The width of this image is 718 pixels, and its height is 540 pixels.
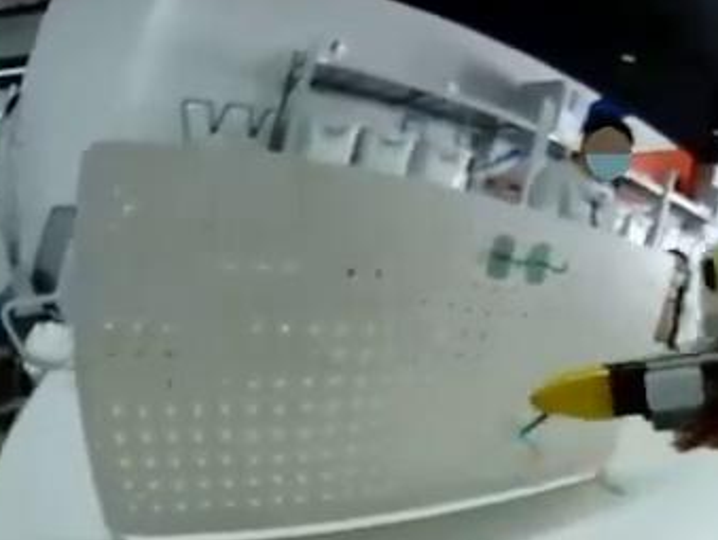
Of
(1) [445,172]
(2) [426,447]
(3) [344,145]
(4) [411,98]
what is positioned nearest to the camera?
(2) [426,447]

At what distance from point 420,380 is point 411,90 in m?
2.313

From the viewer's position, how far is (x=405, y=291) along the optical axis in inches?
16.30

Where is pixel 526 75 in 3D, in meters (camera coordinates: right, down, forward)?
(1.189, -1.595, 3.161)

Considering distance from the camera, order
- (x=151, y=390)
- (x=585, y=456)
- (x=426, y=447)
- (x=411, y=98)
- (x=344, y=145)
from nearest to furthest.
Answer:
(x=151, y=390) → (x=426, y=447) → (x=585, y=456) → (x=344, y=145) → (x=411, y=98)

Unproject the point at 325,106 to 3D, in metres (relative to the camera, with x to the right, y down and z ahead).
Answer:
(-0.261, -1.033, 2.743)

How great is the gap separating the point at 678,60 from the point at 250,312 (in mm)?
3486

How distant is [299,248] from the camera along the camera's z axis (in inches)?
14.76

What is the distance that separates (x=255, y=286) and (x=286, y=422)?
0.424ft

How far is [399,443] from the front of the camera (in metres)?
0.445

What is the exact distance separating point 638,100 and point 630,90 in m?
0.216

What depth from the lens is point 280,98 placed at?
2691 mm

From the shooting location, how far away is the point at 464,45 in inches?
116.72

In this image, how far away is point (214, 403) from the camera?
14.71 inches

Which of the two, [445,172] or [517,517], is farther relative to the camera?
[445,172]

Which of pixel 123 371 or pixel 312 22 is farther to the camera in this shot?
pixel 312 22

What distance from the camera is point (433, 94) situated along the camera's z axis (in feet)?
8.102

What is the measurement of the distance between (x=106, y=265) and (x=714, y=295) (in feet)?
1.404

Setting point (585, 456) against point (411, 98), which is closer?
point (585, 456)

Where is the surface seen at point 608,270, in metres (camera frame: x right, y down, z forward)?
(0.306, -0.009, 0.498)

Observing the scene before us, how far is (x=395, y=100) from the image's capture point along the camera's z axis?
275.6 centimetres

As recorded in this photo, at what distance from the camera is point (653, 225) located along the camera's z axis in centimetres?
324.5

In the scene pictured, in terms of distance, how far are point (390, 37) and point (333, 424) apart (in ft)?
9.733
